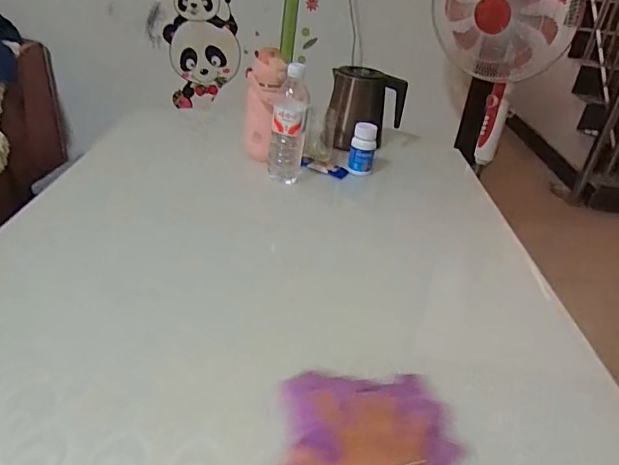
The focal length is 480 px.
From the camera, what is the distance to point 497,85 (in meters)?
1.56

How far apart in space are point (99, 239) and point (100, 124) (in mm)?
1110

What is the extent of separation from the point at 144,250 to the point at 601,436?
35.91 inches

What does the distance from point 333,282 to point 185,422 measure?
0.86m

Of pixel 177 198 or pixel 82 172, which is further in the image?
pixel 177 198

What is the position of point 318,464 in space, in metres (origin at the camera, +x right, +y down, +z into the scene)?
(0.008, 0.209, 0.436)

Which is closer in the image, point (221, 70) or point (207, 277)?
point (207, 277)

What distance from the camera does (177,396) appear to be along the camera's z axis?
51.6cm

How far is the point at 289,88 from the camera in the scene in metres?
0.89

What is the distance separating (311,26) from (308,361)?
3.845ft

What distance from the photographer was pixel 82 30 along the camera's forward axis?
69.24 inches

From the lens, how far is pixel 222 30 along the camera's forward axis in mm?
1770

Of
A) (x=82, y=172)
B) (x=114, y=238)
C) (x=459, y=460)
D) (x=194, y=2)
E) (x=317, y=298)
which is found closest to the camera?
(x=459, y=460)

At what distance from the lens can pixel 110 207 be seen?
3.212 ft

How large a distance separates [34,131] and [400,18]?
4.556ft

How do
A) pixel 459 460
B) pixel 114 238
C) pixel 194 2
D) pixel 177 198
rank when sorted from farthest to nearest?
pixel 194 2, pixel 177 198, pixel 114 238, pixel 459 460

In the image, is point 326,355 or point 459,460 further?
point 326,355

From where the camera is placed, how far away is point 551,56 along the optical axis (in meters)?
1.36

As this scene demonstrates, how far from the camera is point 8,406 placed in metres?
0.46

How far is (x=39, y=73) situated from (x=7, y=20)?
188 millimetres

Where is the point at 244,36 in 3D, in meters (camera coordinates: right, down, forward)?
(-0.242, -0.724, 1.791)

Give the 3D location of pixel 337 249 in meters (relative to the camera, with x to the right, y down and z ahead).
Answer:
(0.076, 0.044, 1.297)

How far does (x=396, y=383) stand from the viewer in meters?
0.53
